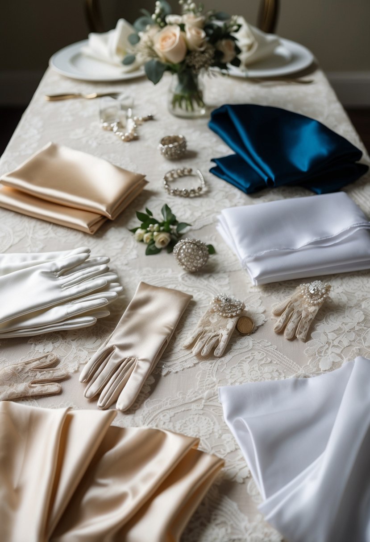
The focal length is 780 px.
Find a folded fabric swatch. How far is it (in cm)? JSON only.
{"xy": [282, 150], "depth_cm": 151.7}
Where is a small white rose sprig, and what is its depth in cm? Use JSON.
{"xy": [160, 231], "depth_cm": 133.2}
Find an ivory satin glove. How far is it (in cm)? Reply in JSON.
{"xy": [134, 346], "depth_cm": 114.4}
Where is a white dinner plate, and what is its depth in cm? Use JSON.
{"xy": [87, 65], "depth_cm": 194.7}
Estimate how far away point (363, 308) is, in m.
1.21
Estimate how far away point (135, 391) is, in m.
1.08
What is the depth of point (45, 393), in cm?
109.0
